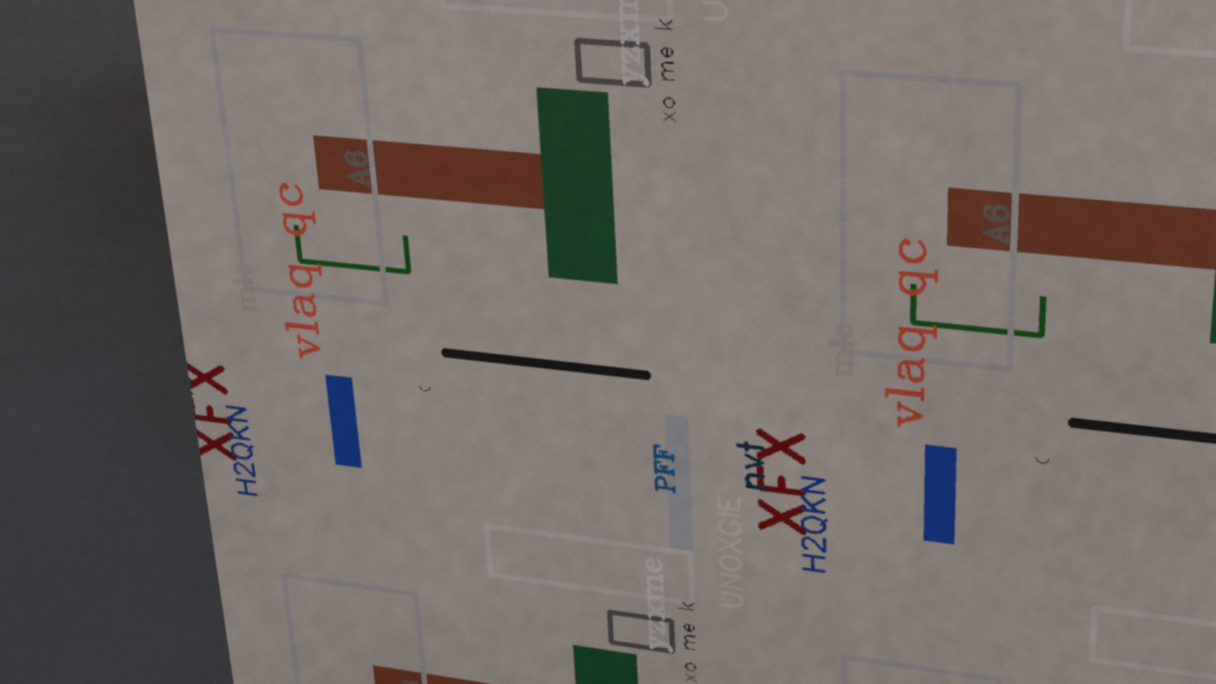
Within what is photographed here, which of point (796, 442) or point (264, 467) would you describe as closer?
point (796, 442)

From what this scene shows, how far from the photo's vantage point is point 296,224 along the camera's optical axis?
392mm

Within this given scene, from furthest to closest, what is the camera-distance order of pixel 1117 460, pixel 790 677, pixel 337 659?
pixel 337 659 > pixel 790 677 > pixel 1117 460

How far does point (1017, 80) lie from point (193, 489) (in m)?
0.365

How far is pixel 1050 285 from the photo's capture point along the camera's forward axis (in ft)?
1.158

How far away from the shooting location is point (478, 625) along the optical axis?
419mm

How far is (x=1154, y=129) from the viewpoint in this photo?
0.337 metres

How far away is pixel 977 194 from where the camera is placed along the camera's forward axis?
35.0 centimetres

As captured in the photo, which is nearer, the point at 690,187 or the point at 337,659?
the point at 690,187

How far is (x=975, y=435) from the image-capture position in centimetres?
36.9

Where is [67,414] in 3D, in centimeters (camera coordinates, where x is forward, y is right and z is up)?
(69.3, -16.2, -2.2)

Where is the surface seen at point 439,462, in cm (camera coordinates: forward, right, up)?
(40.5, -2.9, -2.1)

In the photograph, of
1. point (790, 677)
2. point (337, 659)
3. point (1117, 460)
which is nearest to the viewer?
point (1117, 460)

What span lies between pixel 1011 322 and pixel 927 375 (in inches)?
0.67

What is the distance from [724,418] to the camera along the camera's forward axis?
15.05 inches

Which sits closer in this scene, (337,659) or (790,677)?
(790,677)

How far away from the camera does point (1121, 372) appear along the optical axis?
35.6 centimetres

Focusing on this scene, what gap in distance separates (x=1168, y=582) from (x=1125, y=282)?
5.3cm

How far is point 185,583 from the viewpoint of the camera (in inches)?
23.84

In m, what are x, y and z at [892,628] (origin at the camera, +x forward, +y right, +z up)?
(0.390, 0.048, -0.048)

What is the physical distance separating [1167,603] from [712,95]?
110 mm

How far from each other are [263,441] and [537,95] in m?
0.091

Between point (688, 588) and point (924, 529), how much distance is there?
0.045 meters
